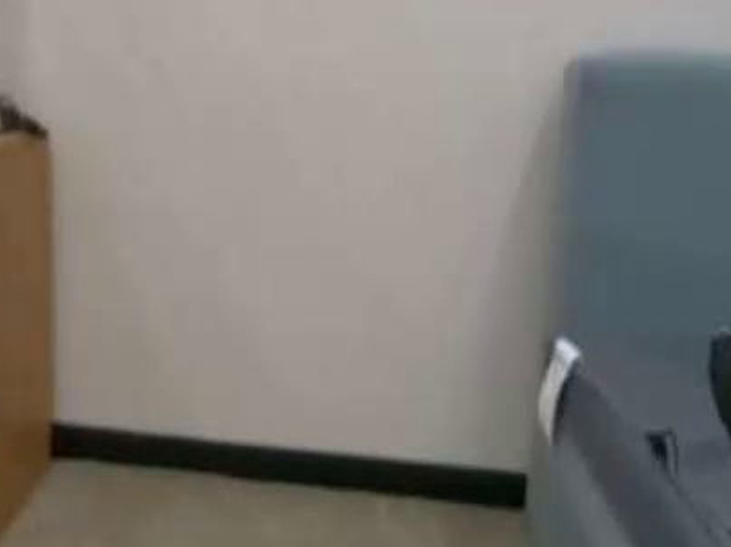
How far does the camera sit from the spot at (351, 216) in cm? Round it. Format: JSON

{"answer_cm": 146}

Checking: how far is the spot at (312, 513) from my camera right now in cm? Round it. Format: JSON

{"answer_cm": 143}

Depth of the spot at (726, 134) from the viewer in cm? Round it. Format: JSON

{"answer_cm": 128}

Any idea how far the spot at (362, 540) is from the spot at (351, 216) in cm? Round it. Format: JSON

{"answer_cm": 39}

